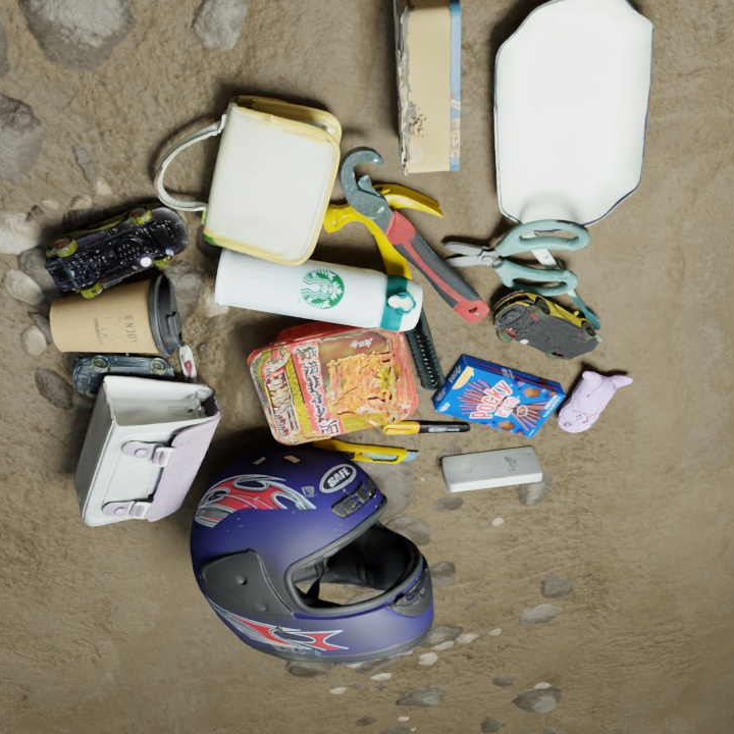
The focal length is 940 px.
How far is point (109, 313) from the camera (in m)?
1.00
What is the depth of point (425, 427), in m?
1.26
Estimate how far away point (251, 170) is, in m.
0.93
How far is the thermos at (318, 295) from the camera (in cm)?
103.2
